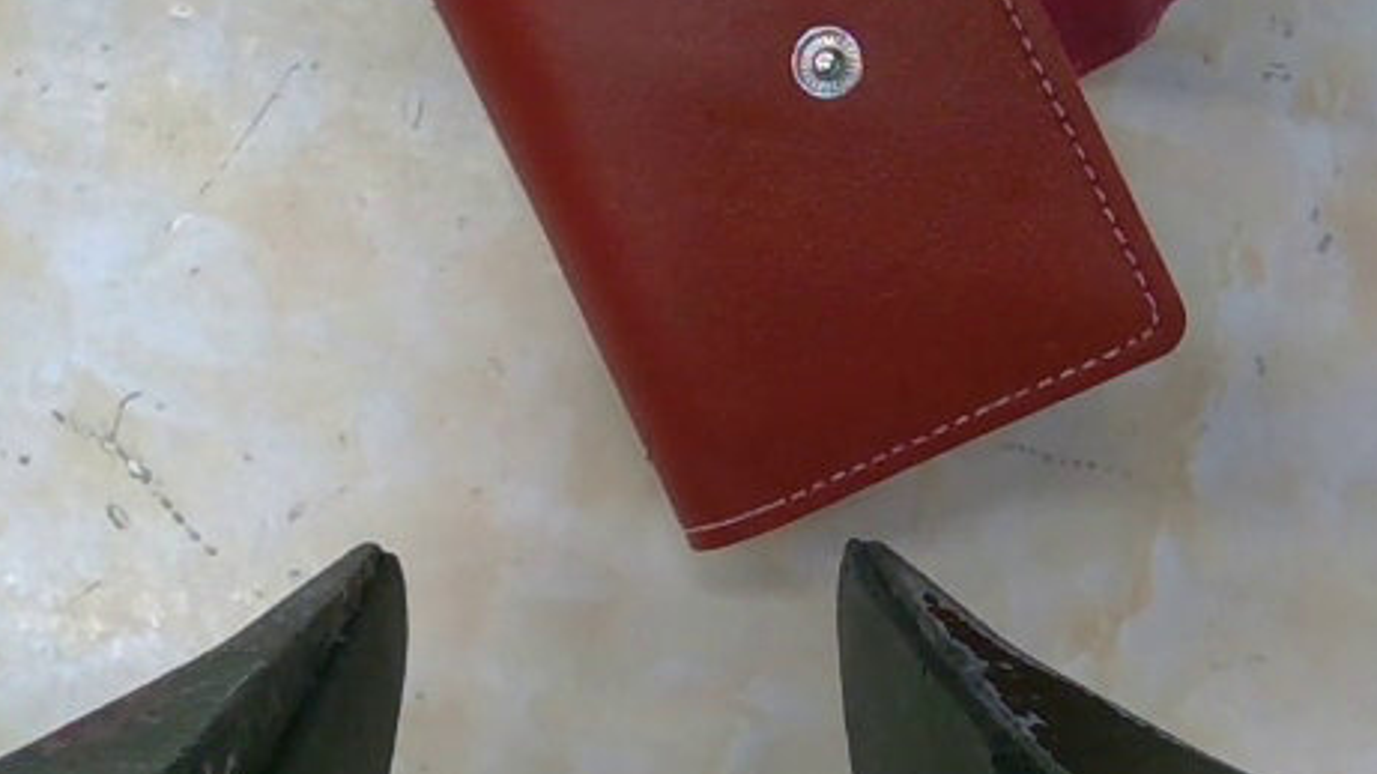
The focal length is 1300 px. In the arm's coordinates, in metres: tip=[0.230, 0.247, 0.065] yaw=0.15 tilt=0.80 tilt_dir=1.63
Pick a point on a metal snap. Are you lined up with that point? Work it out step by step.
Metal snap: pixel (825, 52)
Spot straight below the gripper: (594, 501)
Gap right in the image ≈ 0.027 m
Gap up in the image ≈ 0.063 m
Image right, in the arm's axes = (cos(yaw), sin(yaw)) = (cos(0.15), sin(0.15)) = (0.989, 0.149)
Image up, in the arm's axes = (-sin(yaw), cos(yaw)) = (-0.149, 0.989)
Move = gap right × image right + gap up × image up = 0.027 × (0.989, 0.149) + 0.063 × (-0.149, 0.989) = (0.017, 0.066) m
Goal = tip + move = (0.230, 0.247) + (0.017, 0.066) = (0.247, 0.313) m
Length of the move = √(0.017² + 0.066²) = 0.068 m
Lined up (within 0.02 m)? 0.068 ≥ 0.02, so no
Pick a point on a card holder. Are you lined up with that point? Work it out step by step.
Card holder: pixel (745, 16)
Spot straight below the gripper: (594, 501)
Gap right in the image ≈ 0.016 m
Gap up in the image ≈ 0.067 m
Image right, in the arm's axes = (cos(yaw), sin(yaw)) = (cos(0.15), sin(0.15)) = (0.989, 0.149)
Image up, in the arm's axes = (-sin(yaw), cos(yaw)) = (-0.149, 0.989)
Move = gap right × image right + gap up × image up = 0.016 × (0.989, 0.149) + 0.067 × (-0.149, 0.989) = (0.006, 0.069) m
Goal = tip + move = (0.230, 0.247) + (0.006, 0.069) = (0.236, 0.316) m
Length of the move = √(0.006² + 0.069²) = 0.069 m
Lined up (within 0.02 m)? 0.069 ≥ 0.02, so no
